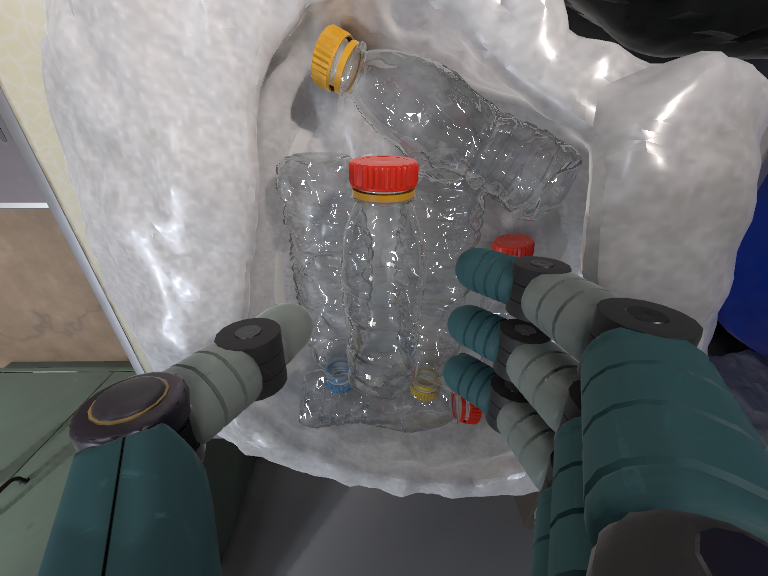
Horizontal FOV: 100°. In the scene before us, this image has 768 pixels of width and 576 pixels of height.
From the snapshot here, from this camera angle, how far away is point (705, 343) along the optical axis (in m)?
0.185

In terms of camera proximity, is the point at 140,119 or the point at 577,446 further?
the point at 140,119

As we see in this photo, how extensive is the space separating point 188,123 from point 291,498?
1479 mm

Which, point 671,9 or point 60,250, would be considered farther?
point 60,250

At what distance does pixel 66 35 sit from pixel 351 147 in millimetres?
168

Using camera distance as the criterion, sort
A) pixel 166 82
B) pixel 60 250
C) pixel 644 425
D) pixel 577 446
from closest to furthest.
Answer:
1. pixel 644 425
2. pixel 577 446
3. pixel 166 82
4. pixel 60 250

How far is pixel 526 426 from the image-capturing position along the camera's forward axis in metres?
0.160

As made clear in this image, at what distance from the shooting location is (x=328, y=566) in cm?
111.2

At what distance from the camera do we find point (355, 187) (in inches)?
7.30

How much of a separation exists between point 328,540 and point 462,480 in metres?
1.178

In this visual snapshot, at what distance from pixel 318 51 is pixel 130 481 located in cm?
21.0

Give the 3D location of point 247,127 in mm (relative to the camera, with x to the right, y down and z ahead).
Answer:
(-85, -100, 202)

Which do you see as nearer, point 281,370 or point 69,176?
point 281,370

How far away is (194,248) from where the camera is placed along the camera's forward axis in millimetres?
228

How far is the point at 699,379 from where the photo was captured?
2.98 inches

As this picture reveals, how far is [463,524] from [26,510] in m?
1.311

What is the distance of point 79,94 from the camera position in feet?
0.622

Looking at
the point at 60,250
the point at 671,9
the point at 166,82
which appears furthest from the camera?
the point at 60,250

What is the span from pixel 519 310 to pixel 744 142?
0.381 ft

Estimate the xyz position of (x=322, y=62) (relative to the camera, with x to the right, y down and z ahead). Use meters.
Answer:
(-0.035, -0.129, 0.184)

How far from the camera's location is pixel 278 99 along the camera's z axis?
227mm

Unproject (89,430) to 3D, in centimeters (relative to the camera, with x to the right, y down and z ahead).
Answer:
(-9.4, 4.5, 10.3)

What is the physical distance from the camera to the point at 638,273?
0.516 ft
